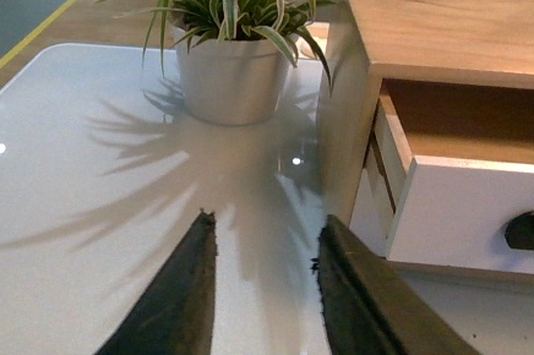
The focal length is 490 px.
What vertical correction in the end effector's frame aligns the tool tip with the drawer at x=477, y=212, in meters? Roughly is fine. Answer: down by 0.11
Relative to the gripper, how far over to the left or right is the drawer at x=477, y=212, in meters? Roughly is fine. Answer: right by 0.14
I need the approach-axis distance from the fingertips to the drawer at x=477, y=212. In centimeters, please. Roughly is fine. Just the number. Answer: 14
